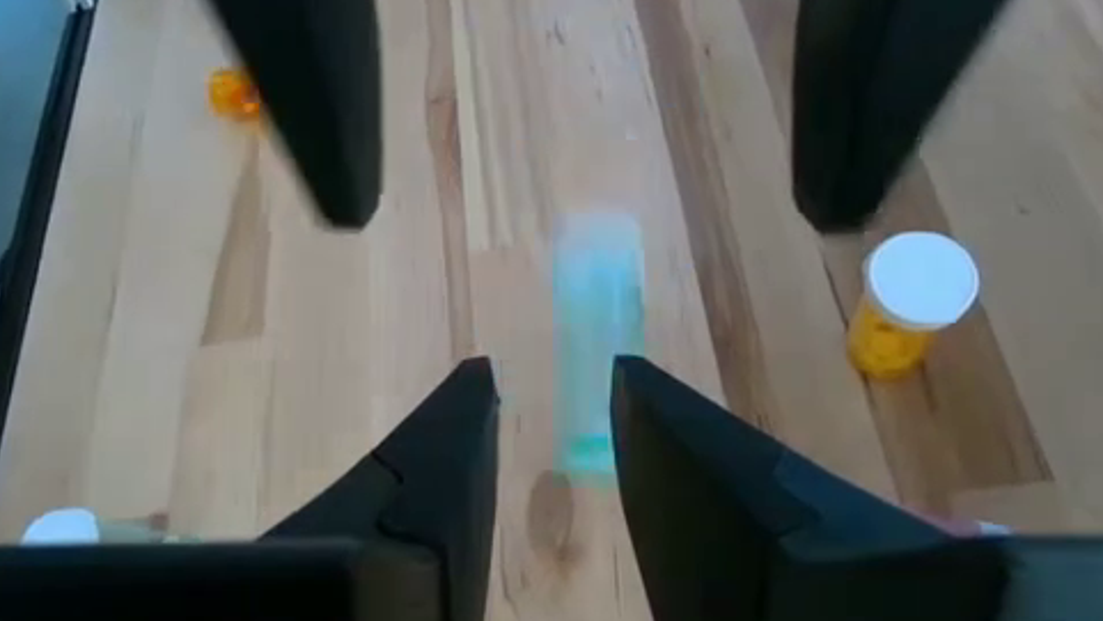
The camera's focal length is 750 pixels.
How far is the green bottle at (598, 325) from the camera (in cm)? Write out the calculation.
Physical size ≈ 10.4 cm
Opposite edges: (598, 211), (598, 484)
Apparent size = 484 − 211 = 273 px
Distance = focal length × physical size / apparent size = 750 × 10.4 / 273 = 28.6 cm
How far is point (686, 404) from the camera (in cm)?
8.8
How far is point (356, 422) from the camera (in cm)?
28.7
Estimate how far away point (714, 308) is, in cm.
26.7
